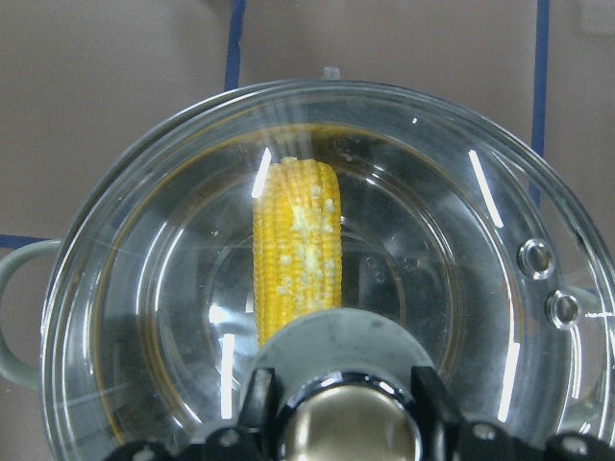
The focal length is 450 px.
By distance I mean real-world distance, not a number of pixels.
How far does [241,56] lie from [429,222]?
0.208 meters

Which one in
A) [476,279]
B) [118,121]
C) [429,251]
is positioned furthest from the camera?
[118,121]

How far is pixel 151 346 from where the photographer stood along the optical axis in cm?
24.5

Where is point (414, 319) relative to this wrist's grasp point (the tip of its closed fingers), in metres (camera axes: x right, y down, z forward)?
(0.054, -0.002, 0.120)

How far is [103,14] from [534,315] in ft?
1.193

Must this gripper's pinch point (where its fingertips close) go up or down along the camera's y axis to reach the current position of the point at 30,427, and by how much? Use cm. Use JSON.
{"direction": "down", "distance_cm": 8.9}

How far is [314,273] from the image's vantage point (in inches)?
9.45

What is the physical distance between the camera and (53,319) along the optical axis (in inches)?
7.45

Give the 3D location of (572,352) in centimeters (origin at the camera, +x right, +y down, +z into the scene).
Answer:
(11.6, 5.4, 19.7)

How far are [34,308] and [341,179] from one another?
25.4 cm

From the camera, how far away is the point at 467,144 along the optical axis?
0.635ft

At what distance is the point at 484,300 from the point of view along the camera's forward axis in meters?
0.229

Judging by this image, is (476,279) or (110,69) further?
(110,69)

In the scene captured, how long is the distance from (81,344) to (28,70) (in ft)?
0.824

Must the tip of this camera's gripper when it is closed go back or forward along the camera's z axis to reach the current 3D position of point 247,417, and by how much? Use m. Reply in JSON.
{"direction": "back", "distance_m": 0.038}

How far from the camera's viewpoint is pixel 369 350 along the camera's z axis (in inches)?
6.04

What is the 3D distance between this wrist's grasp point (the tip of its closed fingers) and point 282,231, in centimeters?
10.2

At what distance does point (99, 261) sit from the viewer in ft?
0.669

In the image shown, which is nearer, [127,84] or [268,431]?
[268,431]

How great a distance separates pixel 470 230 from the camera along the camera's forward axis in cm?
22.0

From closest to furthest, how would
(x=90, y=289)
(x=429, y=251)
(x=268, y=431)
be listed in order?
1. (x=268, y=431)
2. (x=90, y=289)
3. (x=429, y=251)

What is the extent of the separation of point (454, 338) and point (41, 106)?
33.9 cm

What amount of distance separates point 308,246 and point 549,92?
0.255m

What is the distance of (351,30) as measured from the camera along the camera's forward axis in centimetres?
35.3

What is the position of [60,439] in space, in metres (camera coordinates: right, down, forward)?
(-0.106, 0.089, 0.189)

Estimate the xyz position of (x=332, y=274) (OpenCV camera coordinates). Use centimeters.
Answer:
(1.3, 2.4, 24.6)

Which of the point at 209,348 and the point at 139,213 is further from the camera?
the point at 209,348
